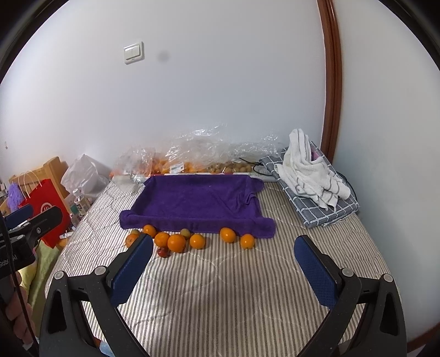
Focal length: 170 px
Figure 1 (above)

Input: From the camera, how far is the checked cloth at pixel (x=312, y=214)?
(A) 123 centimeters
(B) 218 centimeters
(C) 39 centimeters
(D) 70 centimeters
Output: C
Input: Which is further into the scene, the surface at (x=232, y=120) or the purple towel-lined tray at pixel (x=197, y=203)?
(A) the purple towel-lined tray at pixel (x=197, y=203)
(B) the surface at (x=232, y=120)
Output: B
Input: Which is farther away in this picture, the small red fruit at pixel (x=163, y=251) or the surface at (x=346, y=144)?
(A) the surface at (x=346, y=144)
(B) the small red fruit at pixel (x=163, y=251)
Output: A
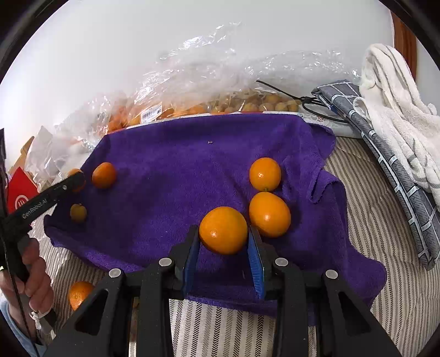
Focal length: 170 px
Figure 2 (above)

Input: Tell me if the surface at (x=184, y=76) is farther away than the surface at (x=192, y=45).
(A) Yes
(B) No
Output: A
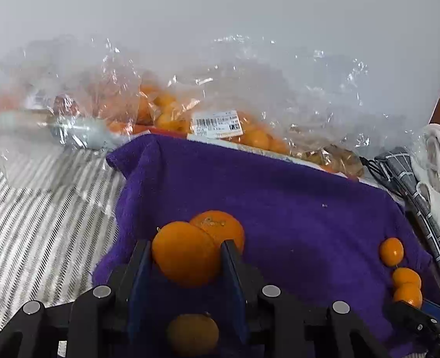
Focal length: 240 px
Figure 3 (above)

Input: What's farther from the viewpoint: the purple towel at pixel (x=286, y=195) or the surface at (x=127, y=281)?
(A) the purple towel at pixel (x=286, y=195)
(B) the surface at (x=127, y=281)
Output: A
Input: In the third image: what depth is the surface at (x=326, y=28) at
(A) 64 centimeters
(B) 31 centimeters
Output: B
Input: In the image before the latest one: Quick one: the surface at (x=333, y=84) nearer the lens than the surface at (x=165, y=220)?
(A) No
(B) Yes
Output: A
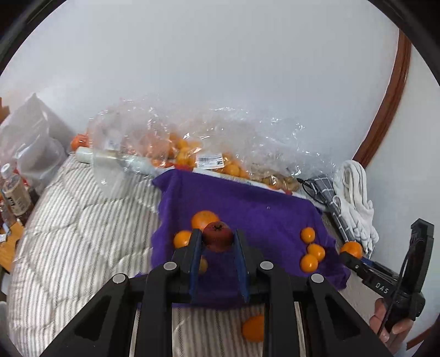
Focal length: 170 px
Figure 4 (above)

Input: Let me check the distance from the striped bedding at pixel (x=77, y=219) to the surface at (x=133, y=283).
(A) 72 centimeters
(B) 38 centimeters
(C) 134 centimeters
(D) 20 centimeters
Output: D
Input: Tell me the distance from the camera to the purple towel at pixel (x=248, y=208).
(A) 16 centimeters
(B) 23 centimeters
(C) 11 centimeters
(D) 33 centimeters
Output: D
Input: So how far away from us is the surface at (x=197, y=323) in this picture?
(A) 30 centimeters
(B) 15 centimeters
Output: B
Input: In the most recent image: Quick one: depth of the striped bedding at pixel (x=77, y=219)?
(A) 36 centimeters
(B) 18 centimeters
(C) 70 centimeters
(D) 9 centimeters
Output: B
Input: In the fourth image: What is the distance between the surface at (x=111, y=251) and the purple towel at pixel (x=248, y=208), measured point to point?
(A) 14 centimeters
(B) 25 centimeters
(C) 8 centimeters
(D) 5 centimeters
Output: B
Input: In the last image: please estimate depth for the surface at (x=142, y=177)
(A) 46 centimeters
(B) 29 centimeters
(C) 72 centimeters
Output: B
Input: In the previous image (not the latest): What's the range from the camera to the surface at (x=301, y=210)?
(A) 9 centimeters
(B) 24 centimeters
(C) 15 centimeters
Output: B
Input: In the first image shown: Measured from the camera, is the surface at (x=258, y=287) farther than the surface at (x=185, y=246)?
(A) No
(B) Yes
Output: A
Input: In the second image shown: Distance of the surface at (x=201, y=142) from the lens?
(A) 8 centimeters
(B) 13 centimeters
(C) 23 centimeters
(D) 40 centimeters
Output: C
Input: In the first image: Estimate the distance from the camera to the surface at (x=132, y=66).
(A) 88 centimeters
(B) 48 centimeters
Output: B
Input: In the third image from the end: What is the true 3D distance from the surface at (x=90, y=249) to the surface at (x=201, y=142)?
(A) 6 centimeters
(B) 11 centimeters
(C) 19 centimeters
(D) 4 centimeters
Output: C
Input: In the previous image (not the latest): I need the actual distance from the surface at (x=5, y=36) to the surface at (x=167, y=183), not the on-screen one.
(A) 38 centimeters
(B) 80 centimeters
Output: A
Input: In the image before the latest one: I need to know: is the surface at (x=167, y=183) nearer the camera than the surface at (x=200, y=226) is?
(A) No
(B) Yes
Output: A
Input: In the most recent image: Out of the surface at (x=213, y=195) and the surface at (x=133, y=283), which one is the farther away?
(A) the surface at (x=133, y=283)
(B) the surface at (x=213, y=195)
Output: B
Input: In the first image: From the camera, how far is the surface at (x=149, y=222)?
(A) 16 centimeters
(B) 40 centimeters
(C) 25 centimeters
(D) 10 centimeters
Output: B
